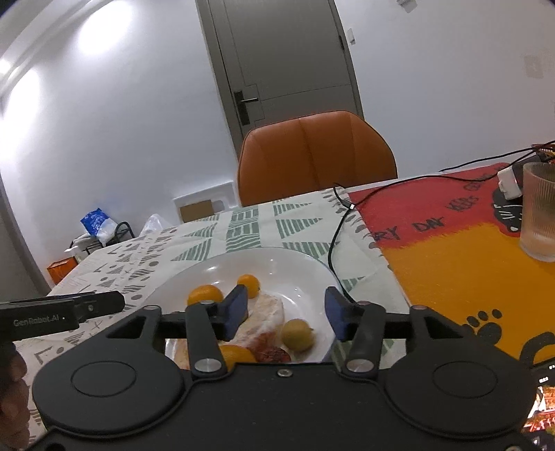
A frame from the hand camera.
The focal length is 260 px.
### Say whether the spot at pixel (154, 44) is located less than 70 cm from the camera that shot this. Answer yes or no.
no

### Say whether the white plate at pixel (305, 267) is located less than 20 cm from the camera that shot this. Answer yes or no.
no

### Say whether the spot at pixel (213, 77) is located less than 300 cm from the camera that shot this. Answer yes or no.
yes

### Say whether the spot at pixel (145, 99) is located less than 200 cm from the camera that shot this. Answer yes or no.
yes

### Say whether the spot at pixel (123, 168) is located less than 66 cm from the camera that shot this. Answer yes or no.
no

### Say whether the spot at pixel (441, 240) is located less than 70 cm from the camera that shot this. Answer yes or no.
yes

